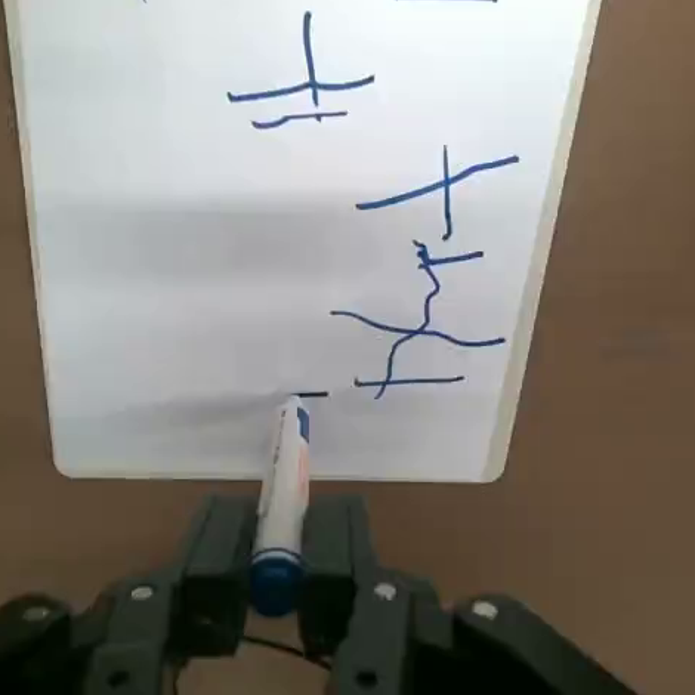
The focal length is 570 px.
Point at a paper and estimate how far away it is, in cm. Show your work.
Location: (213, 238)
Opposite edges: (30, 234), (552, 234)
Size in the image = 552 - 30 = 522 px
Physical size ≈ 22.1 cm
Depth = focal length * physical size / size in the image = 570 * 22.1 / 522 = 24.1 cm
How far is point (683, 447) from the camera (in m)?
0.30
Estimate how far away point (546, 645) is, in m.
0.09
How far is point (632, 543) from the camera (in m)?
0.32
